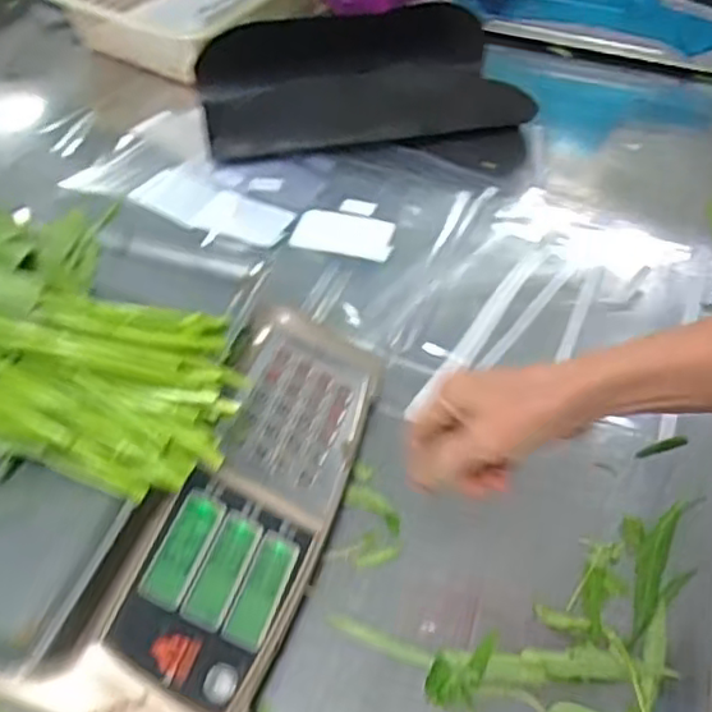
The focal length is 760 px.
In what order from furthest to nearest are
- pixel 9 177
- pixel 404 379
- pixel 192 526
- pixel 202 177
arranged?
1. pixel 9 177
2. pixel 202 177
3. pixel 404 379
4. pixel 192 526

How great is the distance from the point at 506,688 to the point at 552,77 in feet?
2.711

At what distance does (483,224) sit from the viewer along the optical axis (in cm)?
80.2

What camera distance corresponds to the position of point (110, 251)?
2.022 feet

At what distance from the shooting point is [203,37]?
0.843 meters

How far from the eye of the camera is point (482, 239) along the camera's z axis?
791mm

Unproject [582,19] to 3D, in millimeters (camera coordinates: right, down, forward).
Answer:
(305, -454, 990)

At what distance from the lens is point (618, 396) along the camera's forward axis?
42.1cm

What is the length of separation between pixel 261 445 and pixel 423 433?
0.146 m

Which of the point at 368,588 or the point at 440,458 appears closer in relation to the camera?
the point at 440,458

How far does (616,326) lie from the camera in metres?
0.740

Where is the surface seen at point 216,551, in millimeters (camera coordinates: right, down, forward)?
(-92, 130, 524)

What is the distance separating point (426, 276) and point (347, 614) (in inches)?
13.79

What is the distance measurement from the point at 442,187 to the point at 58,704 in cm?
61.2

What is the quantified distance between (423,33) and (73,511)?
659 mm

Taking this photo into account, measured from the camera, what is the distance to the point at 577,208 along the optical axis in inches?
31.91

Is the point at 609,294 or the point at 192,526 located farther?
the point at 609,294

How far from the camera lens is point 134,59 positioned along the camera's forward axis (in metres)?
0.955

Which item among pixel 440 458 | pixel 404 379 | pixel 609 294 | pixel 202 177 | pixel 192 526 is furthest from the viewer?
pixel 202 177

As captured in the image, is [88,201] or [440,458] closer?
[440,458]

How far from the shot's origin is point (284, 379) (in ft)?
1.974

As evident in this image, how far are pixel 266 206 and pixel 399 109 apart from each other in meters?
0.197

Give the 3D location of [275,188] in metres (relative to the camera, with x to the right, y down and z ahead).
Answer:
(-0.086, -0.181, 0.825)
